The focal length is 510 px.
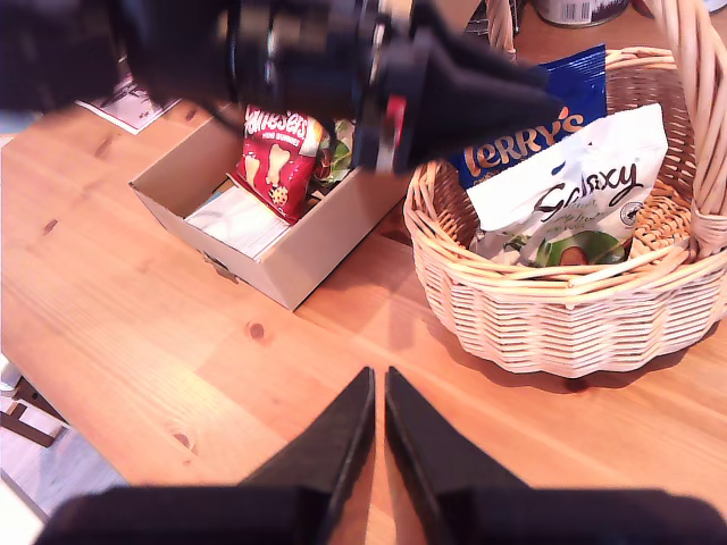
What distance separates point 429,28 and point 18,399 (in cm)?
94.1

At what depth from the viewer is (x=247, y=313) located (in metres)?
0.445

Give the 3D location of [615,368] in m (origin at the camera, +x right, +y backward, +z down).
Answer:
(0.144, -0.305, 0.055)

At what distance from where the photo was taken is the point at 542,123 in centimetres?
25.2

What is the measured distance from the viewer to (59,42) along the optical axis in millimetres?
212

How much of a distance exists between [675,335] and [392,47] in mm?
214

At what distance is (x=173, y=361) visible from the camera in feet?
1.421

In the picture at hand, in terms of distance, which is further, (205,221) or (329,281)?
(205,221)

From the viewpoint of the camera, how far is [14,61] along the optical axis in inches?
8.21

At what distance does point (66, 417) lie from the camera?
1.399ft

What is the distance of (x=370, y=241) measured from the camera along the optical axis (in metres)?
0.460

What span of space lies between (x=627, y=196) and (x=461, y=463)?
0.225 m

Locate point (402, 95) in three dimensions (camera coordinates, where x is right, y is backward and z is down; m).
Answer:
(0.013, -0.214, -0.074)

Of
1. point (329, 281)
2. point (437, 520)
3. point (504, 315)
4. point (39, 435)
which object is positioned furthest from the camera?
point (39, 435)

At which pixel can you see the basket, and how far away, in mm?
(568, 319), 273 mm

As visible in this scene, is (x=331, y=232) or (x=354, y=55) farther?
(x=331, y=232)

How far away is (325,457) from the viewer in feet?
0.283

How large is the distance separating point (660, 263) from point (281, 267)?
249 millimetres
